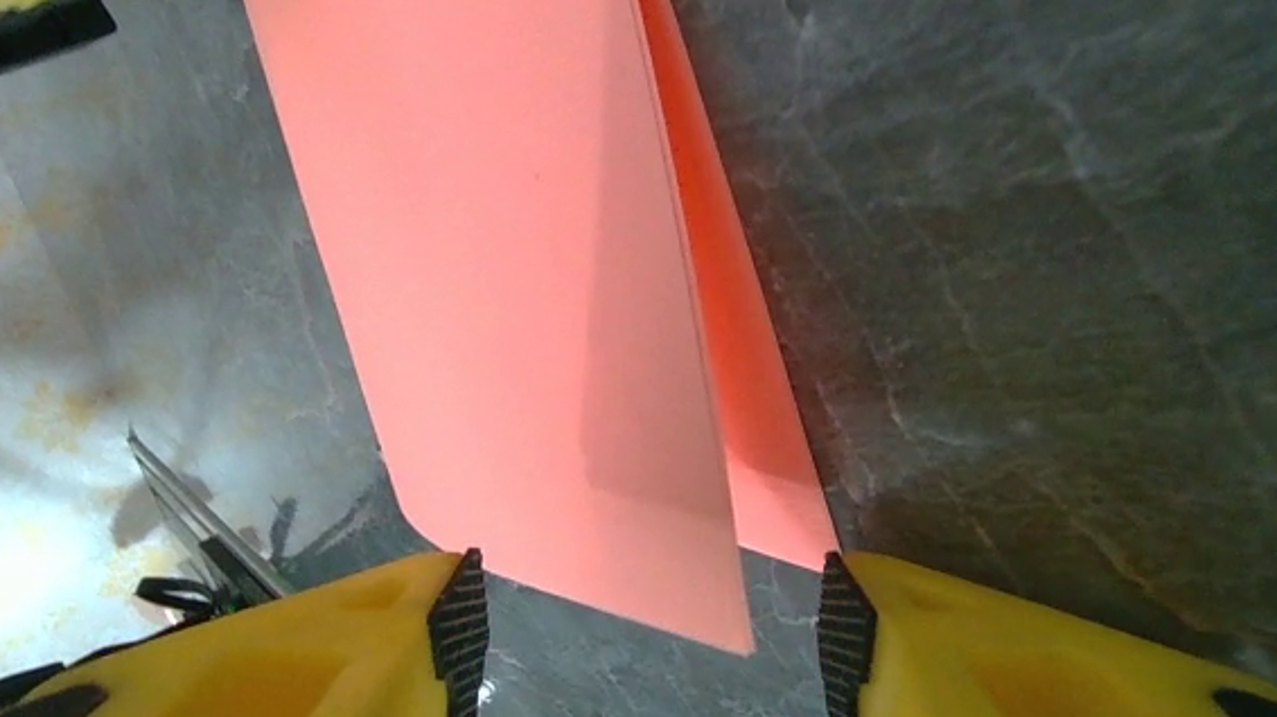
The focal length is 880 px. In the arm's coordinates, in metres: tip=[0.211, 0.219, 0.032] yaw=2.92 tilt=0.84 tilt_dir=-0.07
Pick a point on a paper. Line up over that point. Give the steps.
Paper: pixel (474, 57)
Where the gripper would land: (763, 510)
Gap right in the picture ≈ -0.047 m
Gap up in the picture ≈ 0.044 m
Picture right, in the arm's axes = (cos(yaw), sin(yaw)) = (cos(2.92), sin(2.92)) = (-0.976, 0.220)
Picture up, in the arm's axes = (-sin(yaw), cos(yaw)) = (-0.220, -0.976)
Move = gap right · picture right + gap up · picture up = -0.047 · (-0.976, 0.220) + 0.044 · (-0.220, -0.976) = (0.036, -0.053) m
Target = tip + move = (0.211, 0.219) + (0.036, -0.053) = (0.247, 0.166) m
Length of the move = √(0.036² + (-0.053)²) = 0.064 m
Already lined up (within 0.02 m)? 0.064 ≥ 0.02, so no
